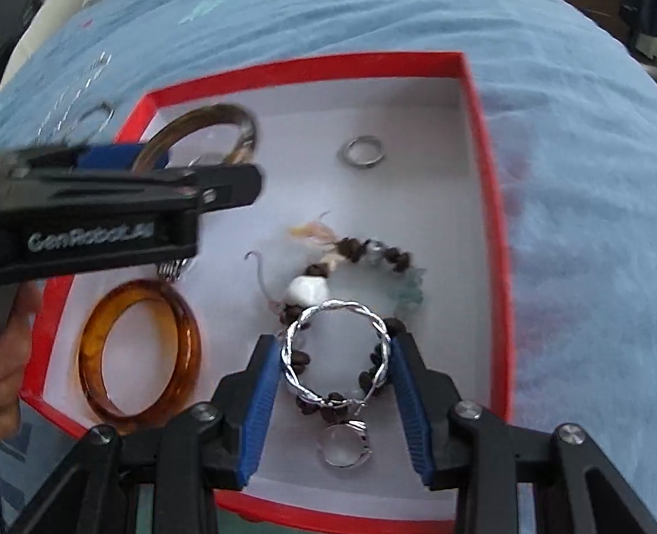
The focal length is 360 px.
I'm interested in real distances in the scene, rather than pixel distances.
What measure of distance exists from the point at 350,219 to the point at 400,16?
8.82 inches

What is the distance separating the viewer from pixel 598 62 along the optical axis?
0.648 feet

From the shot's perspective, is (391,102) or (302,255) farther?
(391,102)

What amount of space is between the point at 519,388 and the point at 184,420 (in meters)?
0.108

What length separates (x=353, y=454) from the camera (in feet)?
0.376

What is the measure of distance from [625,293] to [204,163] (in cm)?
22.8

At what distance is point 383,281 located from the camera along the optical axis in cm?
14.2

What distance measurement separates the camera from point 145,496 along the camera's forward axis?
0.366 feet

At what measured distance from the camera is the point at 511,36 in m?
0.214

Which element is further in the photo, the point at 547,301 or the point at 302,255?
the point at 302,255

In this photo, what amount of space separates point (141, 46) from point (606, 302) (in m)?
0.517

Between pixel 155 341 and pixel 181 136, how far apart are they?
111mm

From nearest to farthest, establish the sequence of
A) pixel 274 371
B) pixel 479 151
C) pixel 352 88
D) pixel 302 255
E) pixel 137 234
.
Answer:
pixel 137 234 < pixel 274 371 < pixel 479 151 < pixel 302 255 < pixel 352 88

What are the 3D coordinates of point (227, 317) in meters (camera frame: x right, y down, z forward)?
(-0.044, 0.022, 0.150)

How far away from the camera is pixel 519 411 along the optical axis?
0.105m

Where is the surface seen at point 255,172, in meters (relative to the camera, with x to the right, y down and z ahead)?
(-0.031, -0.040, 0.146)

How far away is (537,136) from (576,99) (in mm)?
61

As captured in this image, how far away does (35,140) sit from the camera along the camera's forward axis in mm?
285

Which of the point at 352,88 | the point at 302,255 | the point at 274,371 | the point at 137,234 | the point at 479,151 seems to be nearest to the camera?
the point at 137,234

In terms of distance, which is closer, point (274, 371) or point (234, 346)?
point (274, 371)

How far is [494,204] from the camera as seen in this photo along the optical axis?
113 mm

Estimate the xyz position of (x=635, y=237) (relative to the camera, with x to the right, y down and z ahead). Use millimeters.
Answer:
(144, -11, 121)

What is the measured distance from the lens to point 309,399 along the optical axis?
121mm
